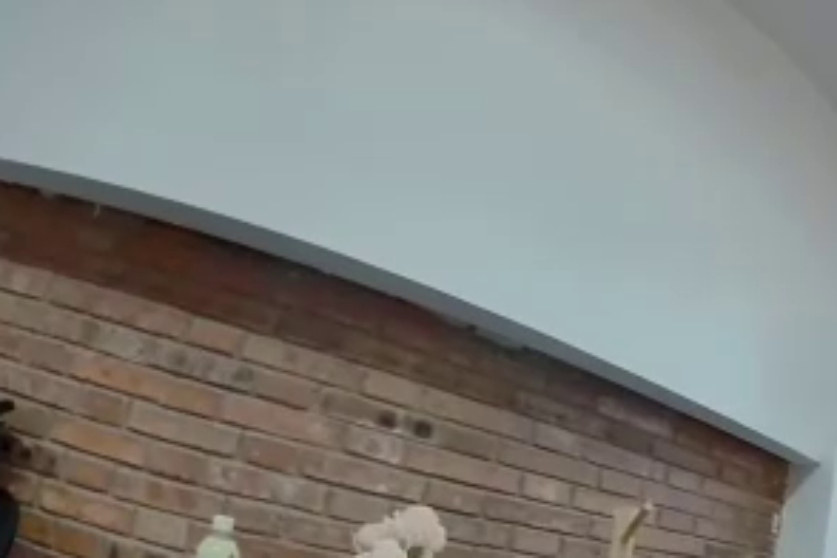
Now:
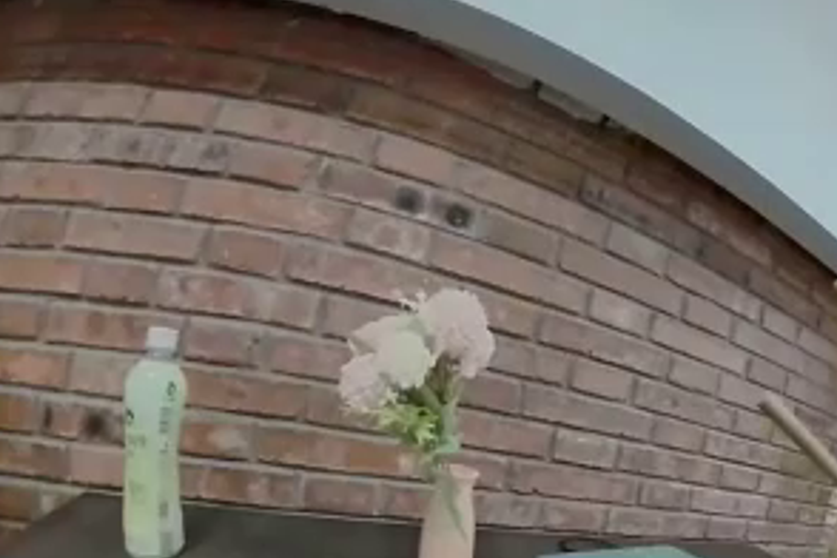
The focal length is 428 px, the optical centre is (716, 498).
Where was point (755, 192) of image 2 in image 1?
[644, 387]
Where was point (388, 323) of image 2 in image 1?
[377, 529]
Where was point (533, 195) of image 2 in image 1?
[477, 409]
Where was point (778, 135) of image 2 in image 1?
[656, 342]
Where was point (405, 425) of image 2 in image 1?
out of view
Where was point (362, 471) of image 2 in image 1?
out of view
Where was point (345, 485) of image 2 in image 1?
out of view
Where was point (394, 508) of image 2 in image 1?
out of view
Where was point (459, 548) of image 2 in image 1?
out of view
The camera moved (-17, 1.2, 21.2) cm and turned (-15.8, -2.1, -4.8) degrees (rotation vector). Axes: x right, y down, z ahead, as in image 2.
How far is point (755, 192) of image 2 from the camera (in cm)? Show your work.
Same point in image 1: (644, 387)
Lens distortion: too large to triangulate
Estimated depth ≈ 66.6 cm
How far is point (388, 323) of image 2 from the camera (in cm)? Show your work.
Same point in image 1: (377, 529)
Lens distortion: too large to triangulate
Estimated depth ≈ 29.5 cm
